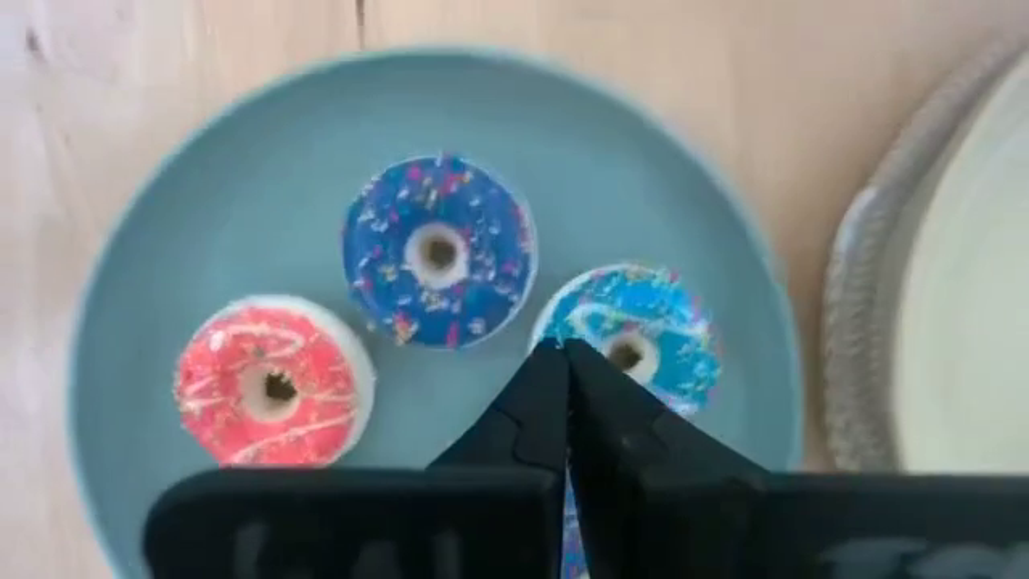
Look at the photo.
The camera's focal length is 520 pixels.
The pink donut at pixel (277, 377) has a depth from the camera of 0.127 m.
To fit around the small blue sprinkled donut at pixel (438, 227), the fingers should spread 0.045 m.
